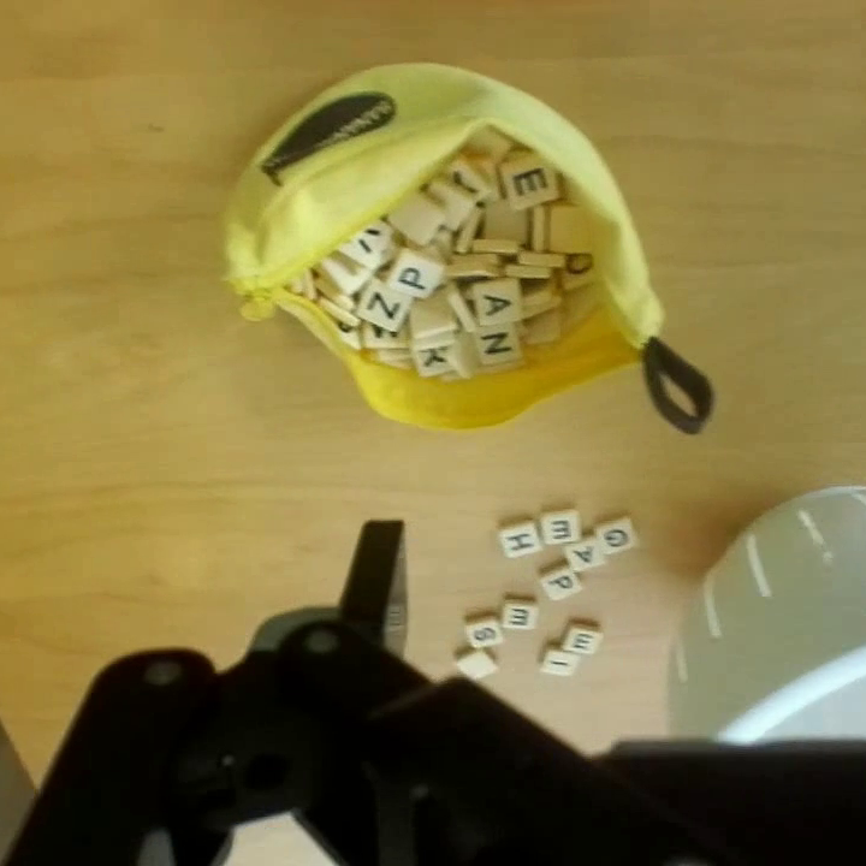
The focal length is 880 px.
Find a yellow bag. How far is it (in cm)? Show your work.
Position in the image: (372, 140)
Edges: (226, 242), (641, 249)
Apparent size = √((641 - 226)² + (249 - 242)²) = 415 px
Physical size ≈ 14.8 cm
Distance from the camera = focal length × physical size / apparent size = 880 × 14.8 / 415 = 31.4 cm
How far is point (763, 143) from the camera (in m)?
0.35
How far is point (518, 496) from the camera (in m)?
0.45
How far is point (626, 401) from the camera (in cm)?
42.0
